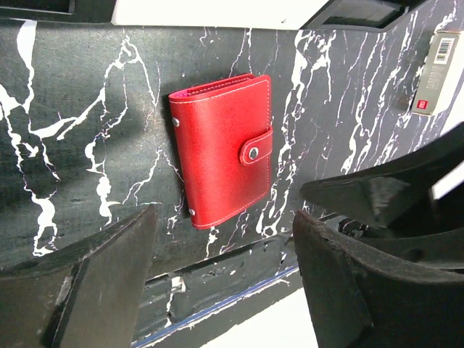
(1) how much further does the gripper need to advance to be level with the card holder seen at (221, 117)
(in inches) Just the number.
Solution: 2.7
